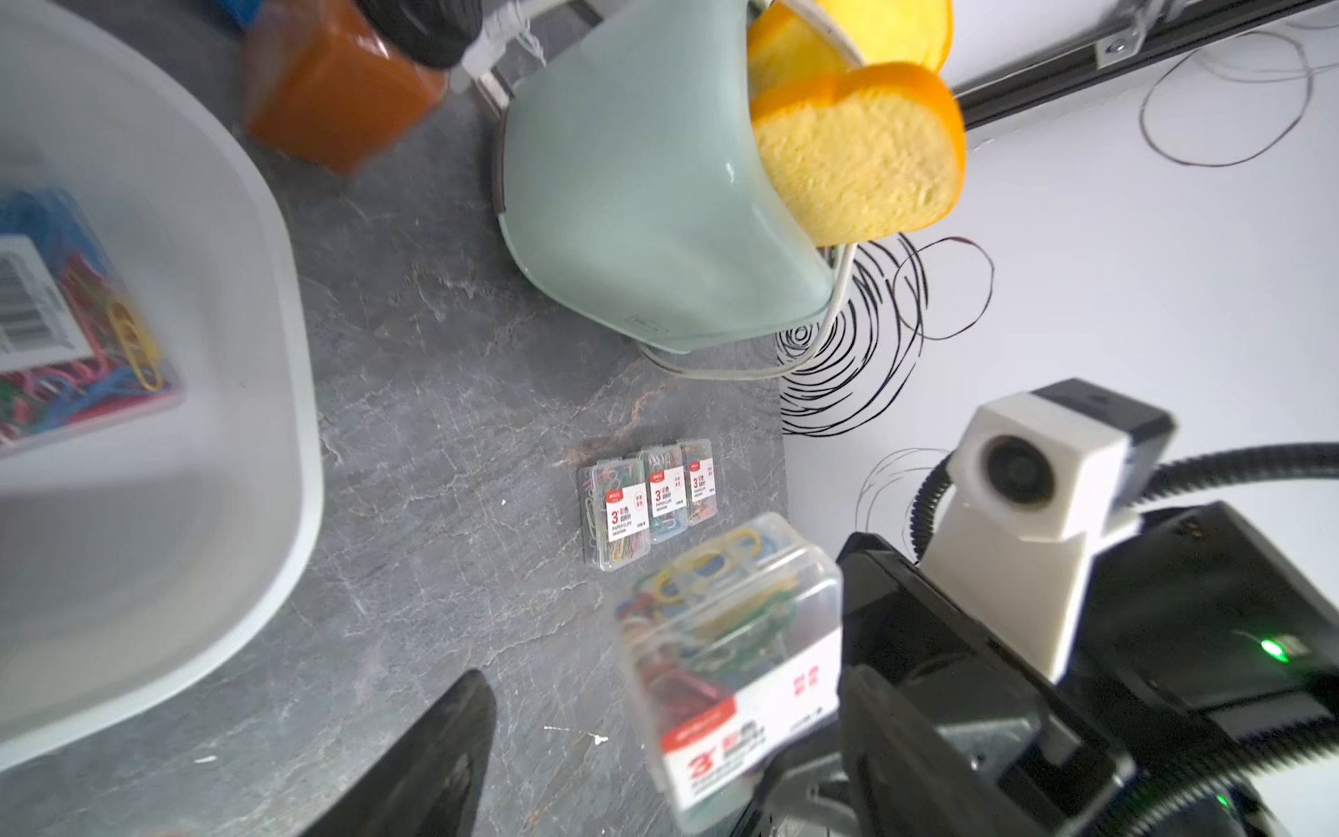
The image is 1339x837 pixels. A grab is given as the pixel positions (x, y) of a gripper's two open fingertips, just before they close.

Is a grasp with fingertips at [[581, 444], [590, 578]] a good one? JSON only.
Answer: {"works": false, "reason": "off_balance"}

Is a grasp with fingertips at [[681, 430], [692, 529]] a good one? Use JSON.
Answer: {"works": false, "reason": "off_balance"}

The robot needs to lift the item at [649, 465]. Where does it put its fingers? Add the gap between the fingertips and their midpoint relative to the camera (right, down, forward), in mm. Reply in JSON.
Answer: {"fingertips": [[642, 435], [656, 548]], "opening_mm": 90, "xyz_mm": [-13, 54, 393]}

